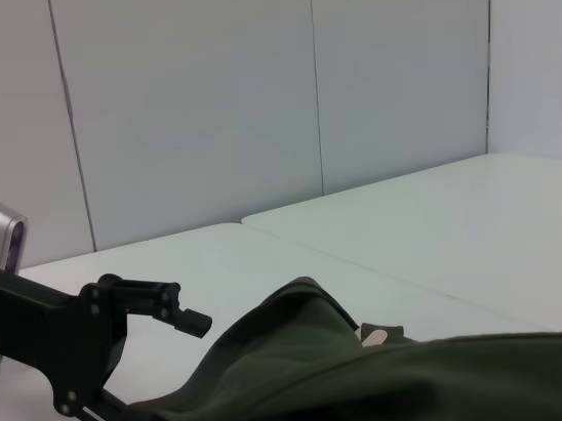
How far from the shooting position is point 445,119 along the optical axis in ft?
3.83

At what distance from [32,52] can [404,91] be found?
0.62 meters

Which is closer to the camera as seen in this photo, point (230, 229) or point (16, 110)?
point (16, 110)

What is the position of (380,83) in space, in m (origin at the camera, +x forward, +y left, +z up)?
(1.071, -0.171, 0.218)

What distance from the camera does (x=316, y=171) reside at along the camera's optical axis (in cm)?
103.3

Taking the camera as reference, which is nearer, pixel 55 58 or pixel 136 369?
pixel 136 369

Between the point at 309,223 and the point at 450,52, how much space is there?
0.48 m

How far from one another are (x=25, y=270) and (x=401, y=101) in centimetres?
67.6

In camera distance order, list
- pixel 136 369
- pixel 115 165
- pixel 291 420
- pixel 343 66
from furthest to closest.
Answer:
pixel 343 66, pixel 115 165, pixel 136 369, pixel 291 420

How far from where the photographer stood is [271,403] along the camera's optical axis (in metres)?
0.35

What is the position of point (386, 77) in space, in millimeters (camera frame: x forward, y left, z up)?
(1074, -180, 229)

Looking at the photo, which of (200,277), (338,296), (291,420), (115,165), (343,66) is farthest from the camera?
(343,66)

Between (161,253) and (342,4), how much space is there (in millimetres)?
496

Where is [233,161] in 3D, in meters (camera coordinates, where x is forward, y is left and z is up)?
(0.945, 0.072, 0.075)

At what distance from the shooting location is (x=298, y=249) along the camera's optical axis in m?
0.78

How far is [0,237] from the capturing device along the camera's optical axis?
0.50 m

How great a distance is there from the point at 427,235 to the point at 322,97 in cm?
33.4

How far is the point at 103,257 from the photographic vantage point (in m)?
0.81

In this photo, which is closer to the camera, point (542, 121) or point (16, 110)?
point (16, 110)

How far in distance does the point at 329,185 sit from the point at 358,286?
43.2 cm

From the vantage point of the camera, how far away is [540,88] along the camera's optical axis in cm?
111.2

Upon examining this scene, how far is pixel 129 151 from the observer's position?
85.5 cm

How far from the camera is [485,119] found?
4.007 feet
